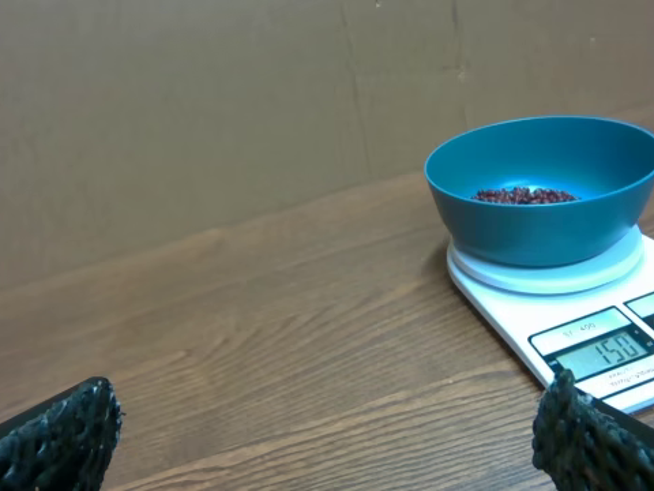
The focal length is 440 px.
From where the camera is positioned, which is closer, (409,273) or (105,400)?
(105,400)

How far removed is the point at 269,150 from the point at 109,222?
232 millimetres

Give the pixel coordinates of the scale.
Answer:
(642, 328)

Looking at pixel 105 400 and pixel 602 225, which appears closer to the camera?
pixel 105 400

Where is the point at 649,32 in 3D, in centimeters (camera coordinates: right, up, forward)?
(45.3, 30.0, 60.7)

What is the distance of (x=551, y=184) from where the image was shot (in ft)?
1.307

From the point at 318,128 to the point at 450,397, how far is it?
0.401 metres

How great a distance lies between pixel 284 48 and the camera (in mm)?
534

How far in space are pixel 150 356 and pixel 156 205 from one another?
0.833 feet

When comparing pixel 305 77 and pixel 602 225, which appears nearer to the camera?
pixel 602 225

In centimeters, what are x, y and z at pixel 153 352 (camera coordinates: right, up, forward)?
(-15.7, -9.7, 40.1)

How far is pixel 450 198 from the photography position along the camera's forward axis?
31.0 centimetres

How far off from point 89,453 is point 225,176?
52.8 cm

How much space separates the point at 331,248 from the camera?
48.7 centimetres

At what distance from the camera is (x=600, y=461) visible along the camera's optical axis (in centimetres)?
7.6

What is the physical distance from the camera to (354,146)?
60.4 cm

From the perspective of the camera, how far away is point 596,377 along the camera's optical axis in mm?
254

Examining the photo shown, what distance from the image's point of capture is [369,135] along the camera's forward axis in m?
0.601

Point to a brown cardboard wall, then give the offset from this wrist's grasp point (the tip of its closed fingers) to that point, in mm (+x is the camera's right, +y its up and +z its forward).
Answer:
(170, 111), offset (-191, 197, 446)

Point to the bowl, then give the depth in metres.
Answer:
(545,187), 0.400 metres
